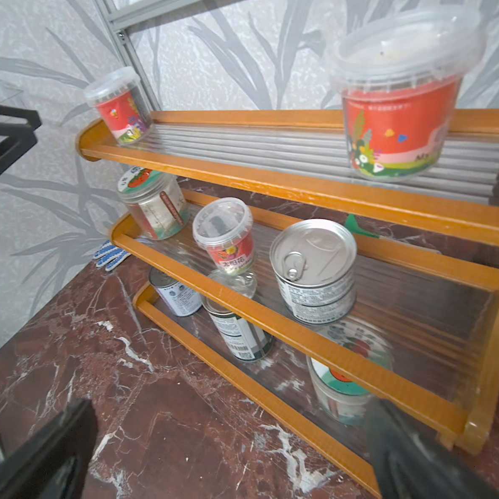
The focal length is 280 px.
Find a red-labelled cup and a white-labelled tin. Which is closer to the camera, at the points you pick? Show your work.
Red-labelled cup: at (112, 93), depth ≈ 32.9 cm
White-labelled tin: at (183, 299), depth ≈ 48.4 cm
Comparison: 32.9 < 48.4
Answer: red-labelled cup
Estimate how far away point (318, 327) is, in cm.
29.4
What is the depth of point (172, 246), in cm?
43.0
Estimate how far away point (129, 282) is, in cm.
64.5
